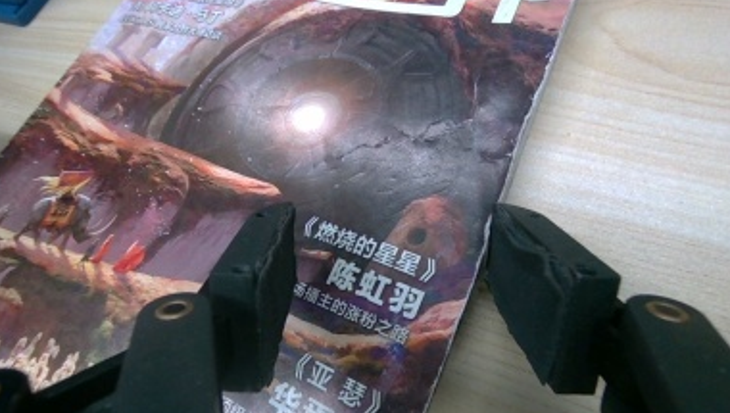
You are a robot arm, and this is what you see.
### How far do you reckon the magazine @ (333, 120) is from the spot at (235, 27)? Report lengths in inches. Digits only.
2.6

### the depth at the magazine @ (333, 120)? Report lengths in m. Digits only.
0.125

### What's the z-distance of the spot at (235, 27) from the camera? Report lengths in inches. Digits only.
6.1

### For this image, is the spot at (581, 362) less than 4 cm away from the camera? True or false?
false

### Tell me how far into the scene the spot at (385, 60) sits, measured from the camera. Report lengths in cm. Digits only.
13.1

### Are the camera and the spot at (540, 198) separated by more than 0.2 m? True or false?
false

